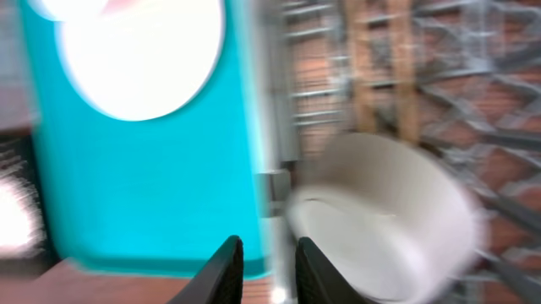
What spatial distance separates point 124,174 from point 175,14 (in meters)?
0.19

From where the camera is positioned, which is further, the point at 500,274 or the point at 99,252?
the point at 99,252

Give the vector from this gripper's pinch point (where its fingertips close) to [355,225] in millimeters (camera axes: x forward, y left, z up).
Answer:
(57, -49, -6)

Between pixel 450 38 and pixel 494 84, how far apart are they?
2.02 inches

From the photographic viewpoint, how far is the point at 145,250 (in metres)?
0.34

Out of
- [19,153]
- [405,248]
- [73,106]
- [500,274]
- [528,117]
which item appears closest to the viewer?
[405,248]

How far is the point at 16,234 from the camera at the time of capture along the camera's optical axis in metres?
0.39

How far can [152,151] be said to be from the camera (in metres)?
0.31

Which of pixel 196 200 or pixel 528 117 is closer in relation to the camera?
pixel 528 117

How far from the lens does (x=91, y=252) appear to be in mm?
356

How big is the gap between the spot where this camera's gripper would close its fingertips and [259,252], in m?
0.21

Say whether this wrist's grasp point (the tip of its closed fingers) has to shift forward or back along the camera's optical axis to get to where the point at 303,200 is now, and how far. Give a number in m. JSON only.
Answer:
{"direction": "forward", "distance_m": 0.078}

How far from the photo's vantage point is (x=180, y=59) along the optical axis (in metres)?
0.28

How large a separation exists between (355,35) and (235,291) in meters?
0.23

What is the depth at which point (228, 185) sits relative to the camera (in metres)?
0.29

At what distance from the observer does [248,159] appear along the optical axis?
283 millimetres

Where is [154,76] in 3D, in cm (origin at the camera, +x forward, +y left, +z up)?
(28.9, 12.0, 7.9)

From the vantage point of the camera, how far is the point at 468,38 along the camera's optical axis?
21.3 cm

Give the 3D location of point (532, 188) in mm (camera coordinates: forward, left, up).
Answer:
(215, -209, -30)

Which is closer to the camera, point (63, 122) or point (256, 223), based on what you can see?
point (256, 223)

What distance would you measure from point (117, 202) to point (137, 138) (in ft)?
0.29

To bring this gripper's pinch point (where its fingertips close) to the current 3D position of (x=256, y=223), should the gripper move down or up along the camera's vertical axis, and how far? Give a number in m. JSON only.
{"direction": "down", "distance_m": 0.042}

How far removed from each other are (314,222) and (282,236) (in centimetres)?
2.3

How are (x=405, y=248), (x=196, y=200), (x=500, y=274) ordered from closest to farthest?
(x=405, y=248) < (x=500, y=274) < (x=196, y=200)

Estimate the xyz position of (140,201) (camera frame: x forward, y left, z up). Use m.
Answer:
(0.328, 0.153, -0.061)

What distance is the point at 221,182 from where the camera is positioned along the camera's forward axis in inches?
11.60

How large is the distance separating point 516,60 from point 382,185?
165 millimetres
